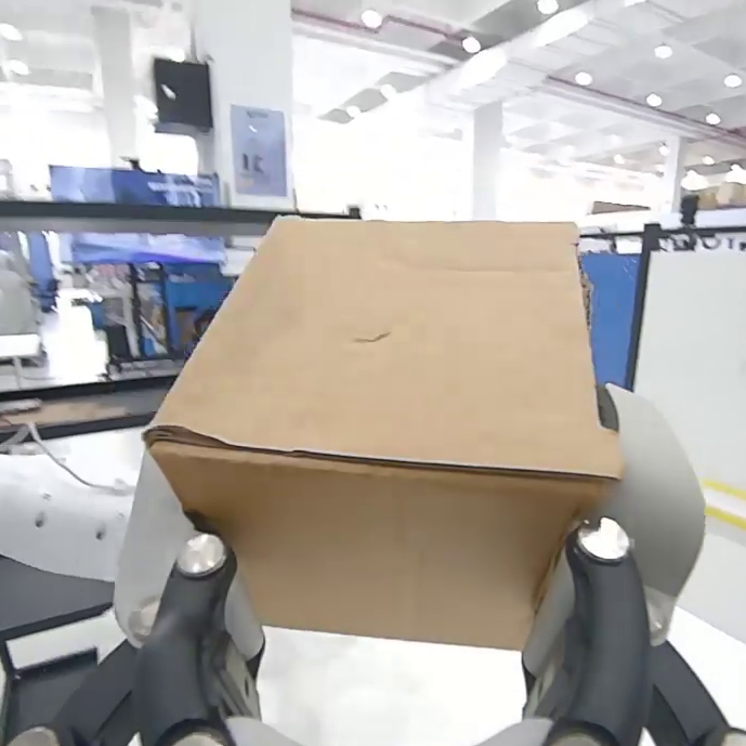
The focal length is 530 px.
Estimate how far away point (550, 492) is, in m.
0.08
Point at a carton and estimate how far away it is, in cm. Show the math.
Pixel: (384, 427)
Endpoints: (150, 428), (618, 438)
Span in pixels = sqrt((618 - 150)**2 + (438 - 428)**2) = 468 px
Actual span ~ 7.8 cm
Depth = focal length * actual span / span in pixels = 530 * 7.8 / 468 = 8.8 cm
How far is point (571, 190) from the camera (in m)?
6.40
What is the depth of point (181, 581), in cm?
8.4
